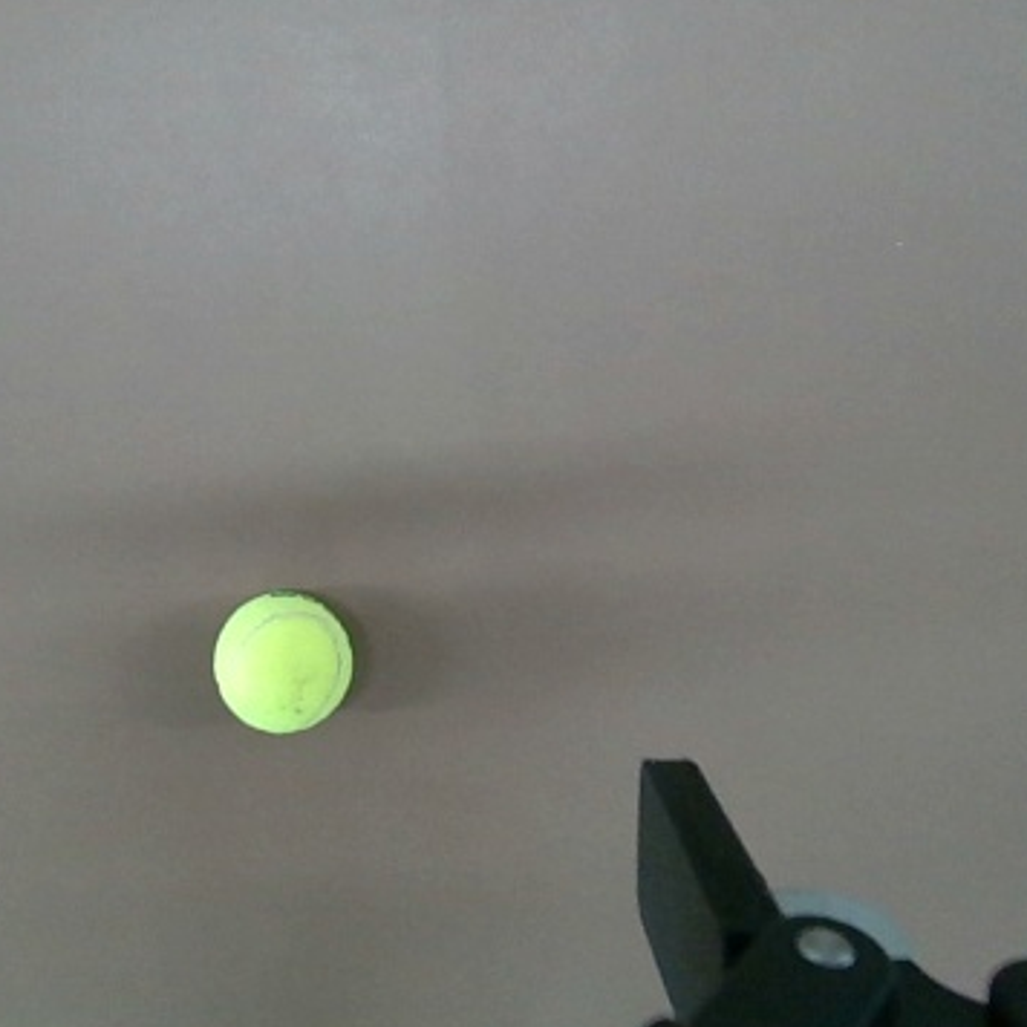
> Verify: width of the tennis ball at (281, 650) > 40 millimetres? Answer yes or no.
yes
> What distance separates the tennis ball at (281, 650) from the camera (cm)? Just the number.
52.8
